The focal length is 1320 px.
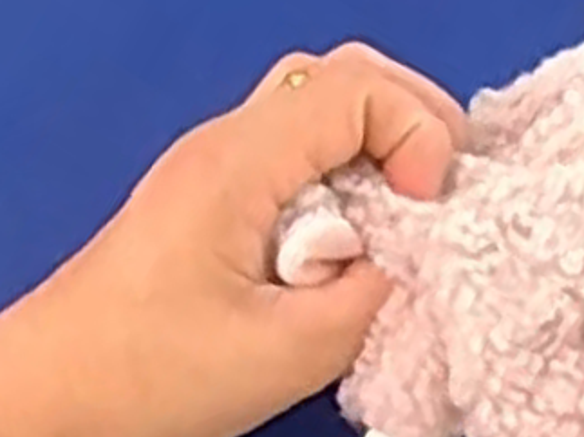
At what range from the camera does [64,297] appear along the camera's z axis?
0.332m

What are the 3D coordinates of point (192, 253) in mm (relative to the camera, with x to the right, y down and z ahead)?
(-24, 8, 319)

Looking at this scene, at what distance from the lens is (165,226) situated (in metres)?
0.322

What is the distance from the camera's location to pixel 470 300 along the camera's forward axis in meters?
0.310

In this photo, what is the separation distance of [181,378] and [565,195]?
4.02 inches

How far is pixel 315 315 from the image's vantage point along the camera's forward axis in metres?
0.326

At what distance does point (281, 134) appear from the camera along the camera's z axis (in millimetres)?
321

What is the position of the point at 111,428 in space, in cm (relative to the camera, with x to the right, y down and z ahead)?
(-4.4, 5.1, 32.5)

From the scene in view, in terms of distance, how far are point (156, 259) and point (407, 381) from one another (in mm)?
66

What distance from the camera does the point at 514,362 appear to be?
0.303 metres

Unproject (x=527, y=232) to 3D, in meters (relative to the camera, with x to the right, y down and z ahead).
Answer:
(0.056, 0.003, 0.318)

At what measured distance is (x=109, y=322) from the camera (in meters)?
0.321

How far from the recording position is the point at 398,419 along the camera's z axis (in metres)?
0.316

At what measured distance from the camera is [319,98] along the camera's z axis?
1.068 feet
